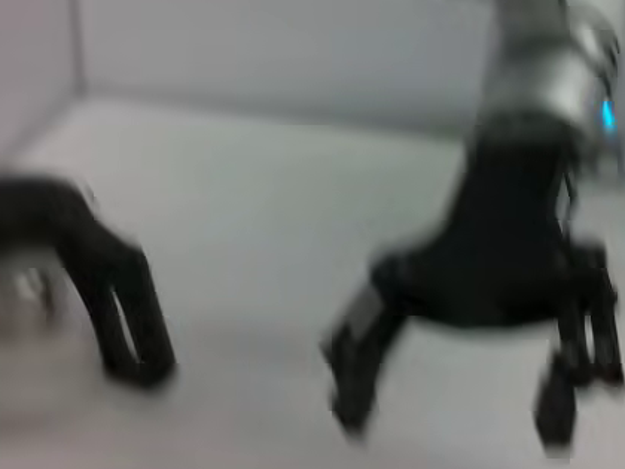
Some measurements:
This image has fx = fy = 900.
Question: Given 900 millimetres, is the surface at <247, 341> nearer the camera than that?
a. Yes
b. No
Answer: a

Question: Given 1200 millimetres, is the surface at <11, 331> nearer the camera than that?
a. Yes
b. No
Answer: a

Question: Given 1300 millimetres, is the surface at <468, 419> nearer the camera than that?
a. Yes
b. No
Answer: a

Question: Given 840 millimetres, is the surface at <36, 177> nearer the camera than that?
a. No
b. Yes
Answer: b

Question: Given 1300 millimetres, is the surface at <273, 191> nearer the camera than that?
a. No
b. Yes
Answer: b

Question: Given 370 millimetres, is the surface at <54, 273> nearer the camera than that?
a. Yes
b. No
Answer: b

